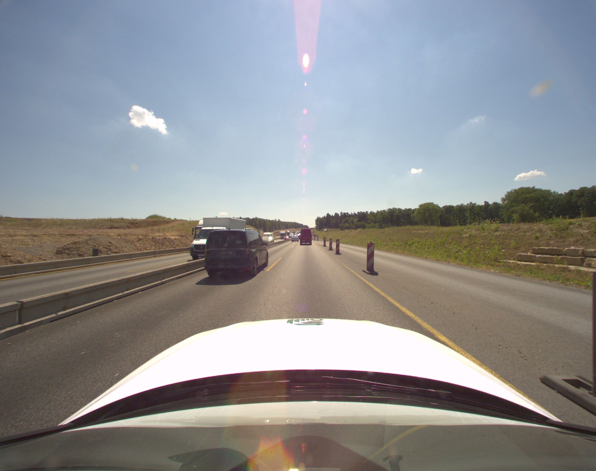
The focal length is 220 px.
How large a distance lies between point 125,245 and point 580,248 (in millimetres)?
31916

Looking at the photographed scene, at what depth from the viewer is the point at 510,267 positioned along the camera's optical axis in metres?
11.4

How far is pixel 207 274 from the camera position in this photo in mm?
7688

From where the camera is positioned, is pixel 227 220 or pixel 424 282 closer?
pixel 424 282

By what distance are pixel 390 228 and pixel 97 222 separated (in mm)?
73004

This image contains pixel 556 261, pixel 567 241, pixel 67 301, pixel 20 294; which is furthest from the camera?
pixel 567 241

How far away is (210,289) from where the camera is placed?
21.2 feet

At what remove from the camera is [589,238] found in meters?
10.0

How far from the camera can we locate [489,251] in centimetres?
1395

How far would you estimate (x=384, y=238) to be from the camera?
109 feet

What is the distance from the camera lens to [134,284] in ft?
20.3

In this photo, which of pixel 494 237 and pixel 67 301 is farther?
pixel 494 237

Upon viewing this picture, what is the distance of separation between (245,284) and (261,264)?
4391 millimetres

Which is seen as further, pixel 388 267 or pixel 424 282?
pixel 388 267

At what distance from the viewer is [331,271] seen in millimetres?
9133

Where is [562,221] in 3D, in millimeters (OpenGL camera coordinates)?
(14256, 672, -12235)

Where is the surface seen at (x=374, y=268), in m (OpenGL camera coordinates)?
(3.24, -1.51, -9.95)

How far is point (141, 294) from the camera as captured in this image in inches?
235

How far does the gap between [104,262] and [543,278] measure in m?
20.7

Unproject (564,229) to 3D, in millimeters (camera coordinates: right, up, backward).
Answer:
(13605, 252, -11580)

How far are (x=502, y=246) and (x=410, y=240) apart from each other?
11226 mm

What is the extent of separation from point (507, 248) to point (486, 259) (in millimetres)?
1361

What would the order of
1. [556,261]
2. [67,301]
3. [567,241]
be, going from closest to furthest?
[67,301]
[556,261]
[567,241]
